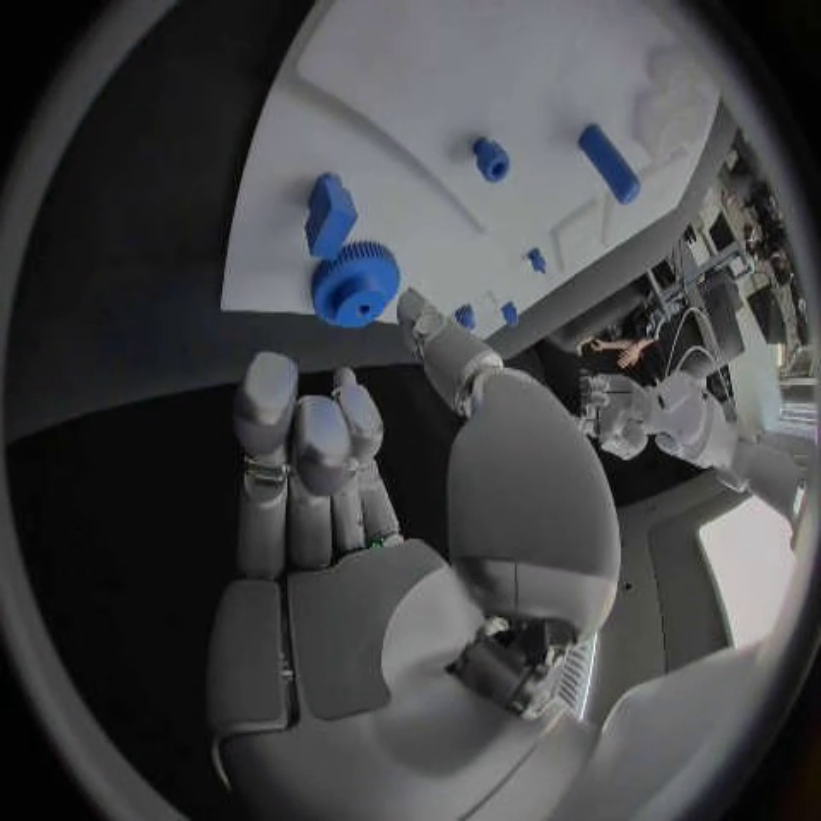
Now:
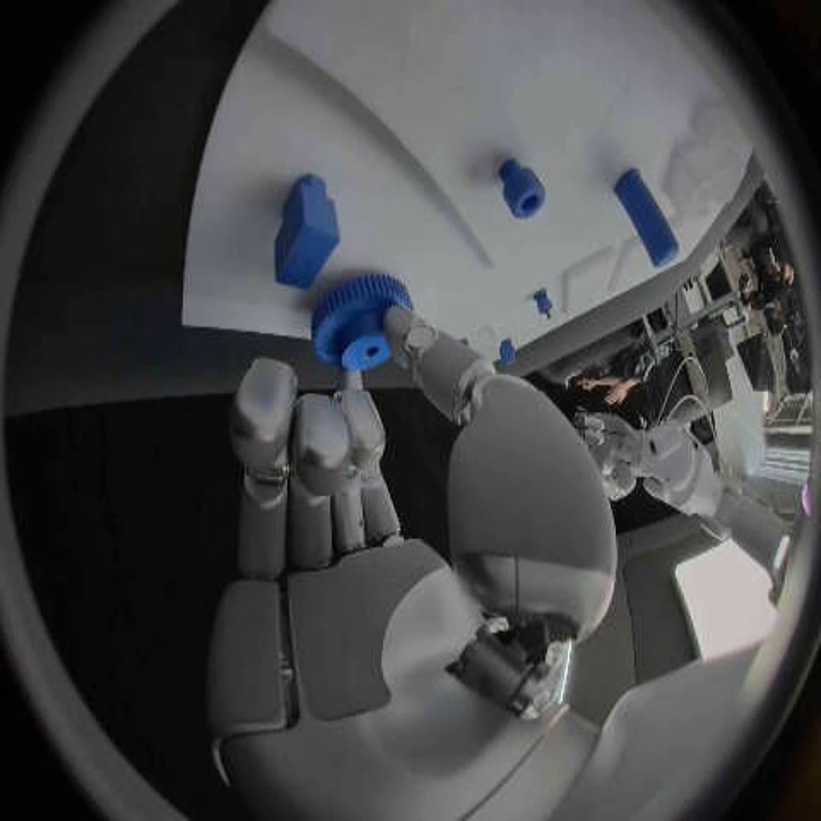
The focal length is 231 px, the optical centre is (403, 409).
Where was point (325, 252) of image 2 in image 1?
[348, 227]
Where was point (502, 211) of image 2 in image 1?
[478, 179]
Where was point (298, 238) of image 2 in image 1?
[329, 218]
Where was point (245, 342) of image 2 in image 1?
[277, 323]
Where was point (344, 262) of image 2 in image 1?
[359, 236]
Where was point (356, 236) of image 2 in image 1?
[367, 218]
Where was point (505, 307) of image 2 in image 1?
[502, 269]
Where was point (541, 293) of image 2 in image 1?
[534, 251]
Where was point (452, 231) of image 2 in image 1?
[444, 205]
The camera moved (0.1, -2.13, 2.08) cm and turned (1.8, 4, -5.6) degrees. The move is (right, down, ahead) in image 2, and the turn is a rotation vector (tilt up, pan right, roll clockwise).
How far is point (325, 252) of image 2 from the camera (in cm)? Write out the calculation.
Same point in image 1: (348, 227)
Lens distortion: too large to triangulate
Depth by eye: about 6.1 cm
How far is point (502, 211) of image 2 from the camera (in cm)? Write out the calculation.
Same point in image 1: (478, 179)
Lens distortion: too large to triangulate
Depth by eye: about 9.2 cm
